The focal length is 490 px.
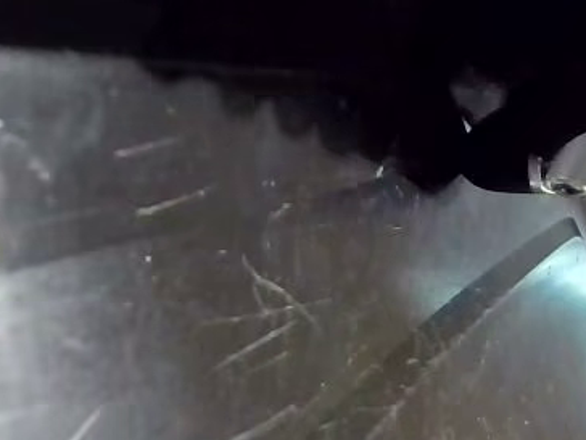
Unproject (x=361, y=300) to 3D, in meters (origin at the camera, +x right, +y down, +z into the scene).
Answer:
(0.012, 0.015, 0.087)

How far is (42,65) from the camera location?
6.5 cm

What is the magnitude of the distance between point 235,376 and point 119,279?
0.070 feet

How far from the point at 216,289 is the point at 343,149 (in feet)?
0.11

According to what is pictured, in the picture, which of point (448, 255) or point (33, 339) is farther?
point (448, 255)

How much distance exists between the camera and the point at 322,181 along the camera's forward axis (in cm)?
8.6

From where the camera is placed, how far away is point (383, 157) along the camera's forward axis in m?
0.10

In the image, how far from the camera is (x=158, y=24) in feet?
0.24

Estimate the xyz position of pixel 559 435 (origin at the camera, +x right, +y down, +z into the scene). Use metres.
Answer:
(0.066, 0.054, 0.115)

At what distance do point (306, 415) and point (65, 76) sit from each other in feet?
0.19

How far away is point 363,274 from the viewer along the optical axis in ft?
0.29

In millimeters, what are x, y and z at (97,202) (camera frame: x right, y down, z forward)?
(-24, -2, 65)

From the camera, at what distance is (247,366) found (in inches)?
2.94

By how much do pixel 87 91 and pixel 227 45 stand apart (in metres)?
0.02

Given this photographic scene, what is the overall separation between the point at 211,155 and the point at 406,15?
51mm

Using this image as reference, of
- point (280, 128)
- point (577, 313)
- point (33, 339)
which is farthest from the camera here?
point (577, 313)

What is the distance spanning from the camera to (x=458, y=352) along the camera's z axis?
0.10m

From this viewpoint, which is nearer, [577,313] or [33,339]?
[33,339]

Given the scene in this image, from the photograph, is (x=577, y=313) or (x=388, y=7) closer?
(x=388, y=7)

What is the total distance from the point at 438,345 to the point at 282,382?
0.04 m

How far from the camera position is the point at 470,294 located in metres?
0.10

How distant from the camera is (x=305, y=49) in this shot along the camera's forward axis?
0.09m

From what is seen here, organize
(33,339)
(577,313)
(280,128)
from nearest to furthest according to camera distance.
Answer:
1. (33,339)
2. (280,128)
3. (577,313)
